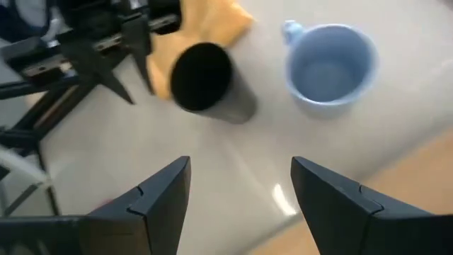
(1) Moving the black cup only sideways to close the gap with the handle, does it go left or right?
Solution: Right.
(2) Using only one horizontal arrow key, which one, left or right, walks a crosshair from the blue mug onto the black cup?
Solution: Left.
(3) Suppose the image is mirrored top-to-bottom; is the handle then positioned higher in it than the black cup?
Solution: No.
